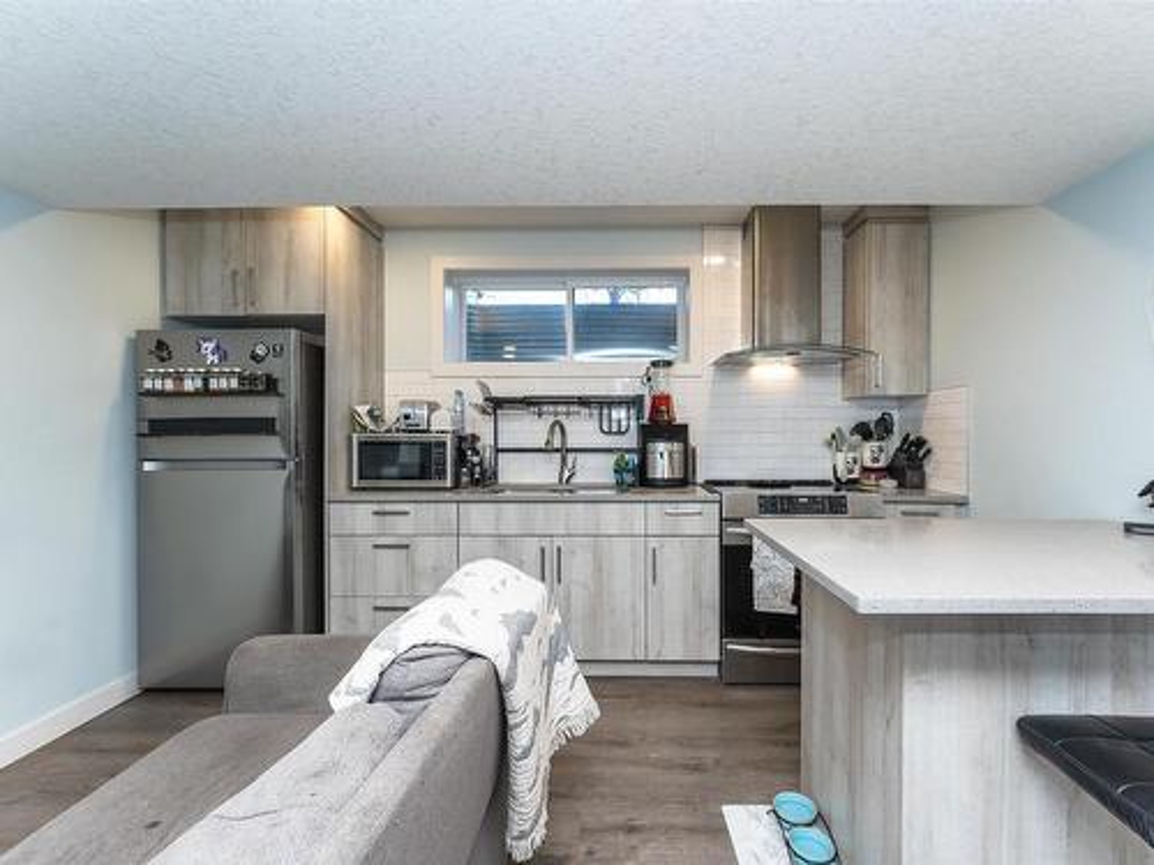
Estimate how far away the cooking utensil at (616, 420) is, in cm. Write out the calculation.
Opposite edges: (597, 420), (631, 420)
Real size ≈ 20.4 cm
Apparent size = 631 - 597 = 34 px
Focal length ≈ 590 px
Depth = focal length * real size / apparent size = 590 * 20.4 / 34 = 354.0 cm
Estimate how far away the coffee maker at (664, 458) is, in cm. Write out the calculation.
Opposite edges: (665, 422), (665, 487)
Real size ≈ 36.5 cm
Apparent size = 487 - 422 = 65 px
Depth = focal length * real size / apparent size = 590 * 36.5 / 65 = 331.3 cm
